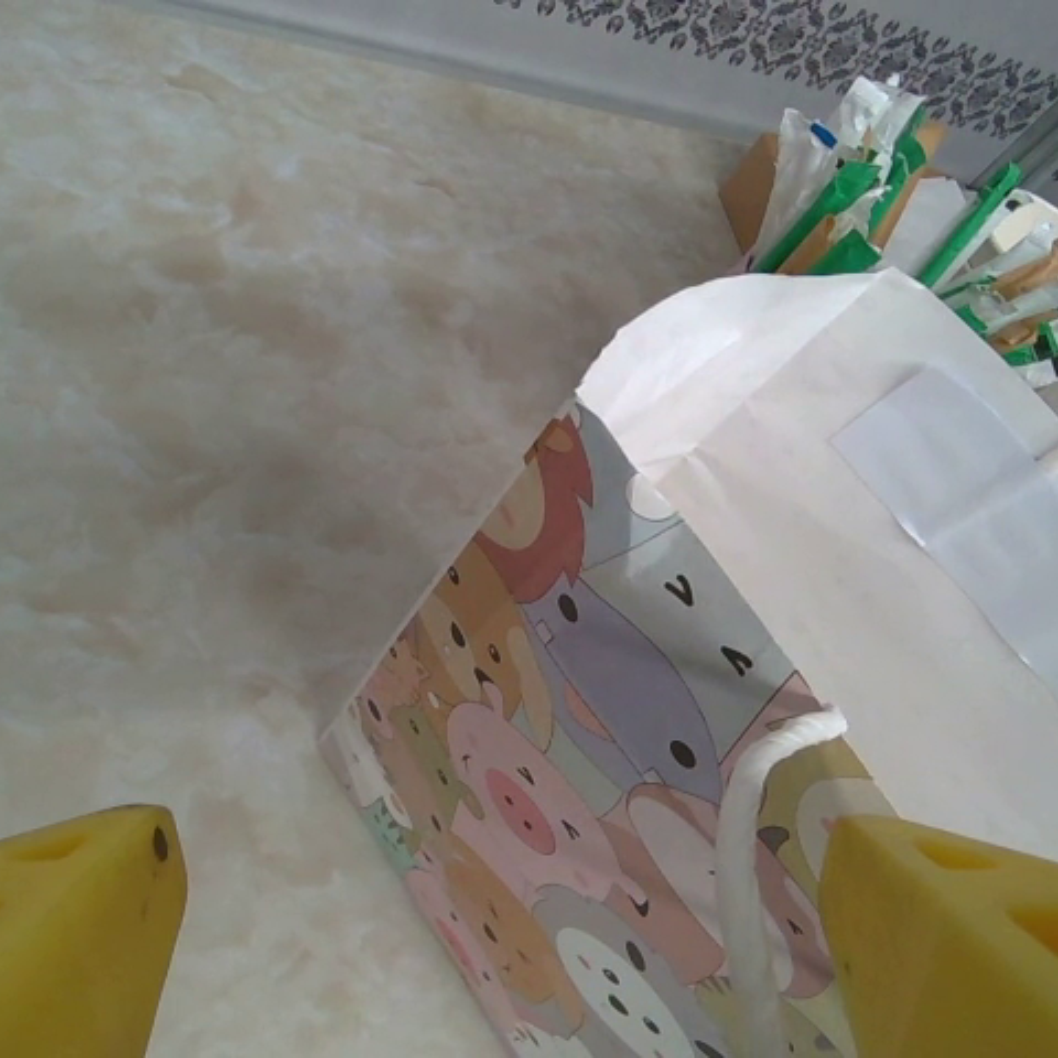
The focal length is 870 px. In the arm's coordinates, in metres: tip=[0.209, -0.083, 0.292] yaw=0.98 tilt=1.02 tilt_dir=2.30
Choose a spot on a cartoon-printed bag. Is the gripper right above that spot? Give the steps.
Cartoon-printed bag: pixel (538, 748)
Spot straight below the gripper: (206, 972)
Error right in the image ~ 0.050 m
Error up in the image ~ 0.043 m
Image right, in the arm's axes = (cos(yaw), sin(yaw)) = (cos(0.98), sin(0.98)) = (0.557, 0.830)
Image up, in the arm's axes = (-sin(yaw), cos(yaw)) = (-0.830, 0.557)
Move = error right * image right + error up * image up = 0.050 * (0.557, 0.830) + 0.043 * (-0.830, 0.557) = (-0.008, 0.065) m
New position = tip + move = (0.209, -0.083) + (-0.008, 0.065) = (0.201, -0.018) m
Length of the move = sqrt((-0.008)**2 + 0.065**2) = 0.065 m
Lined up (within 0.02 m)? 0.065 >= 0.02, so no
